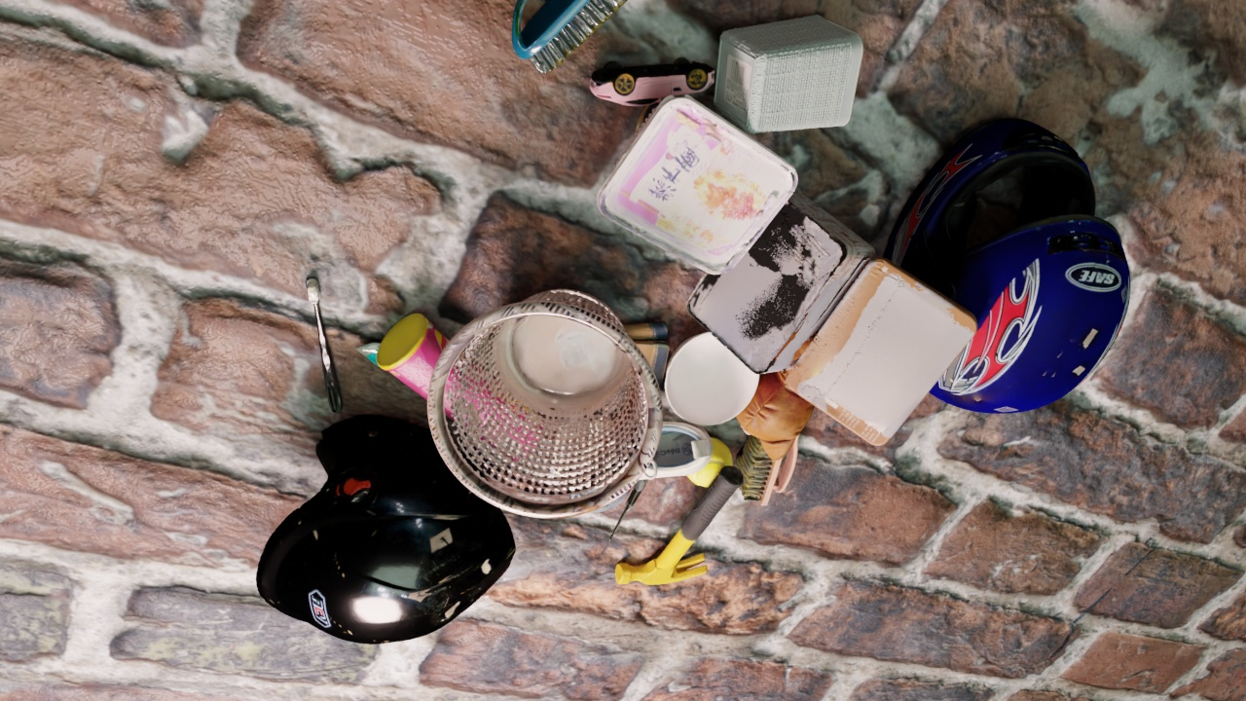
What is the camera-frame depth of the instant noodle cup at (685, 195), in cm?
87.5
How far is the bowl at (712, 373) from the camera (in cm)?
108.1
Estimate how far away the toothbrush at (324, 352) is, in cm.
97.5
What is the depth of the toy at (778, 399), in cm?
110.3
